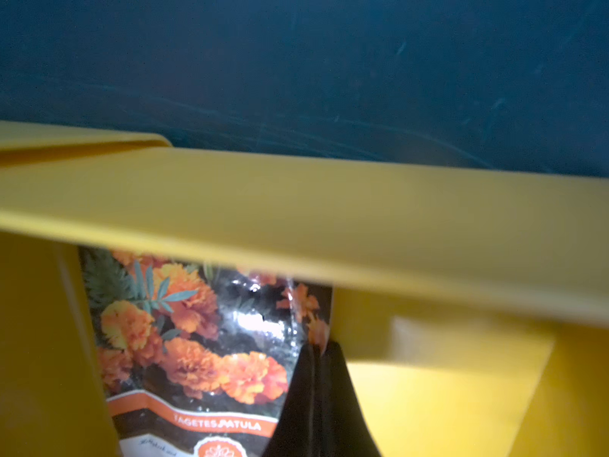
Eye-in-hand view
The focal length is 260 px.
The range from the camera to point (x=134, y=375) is 0.119 m.
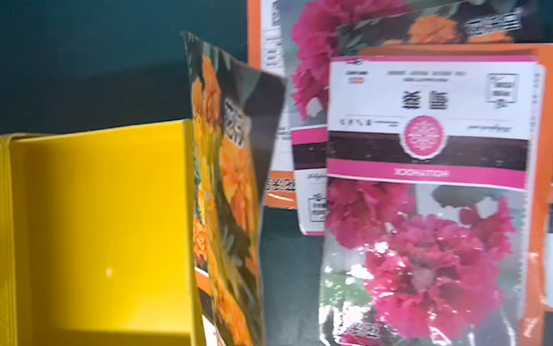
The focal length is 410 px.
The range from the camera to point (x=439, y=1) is 0.262 m.
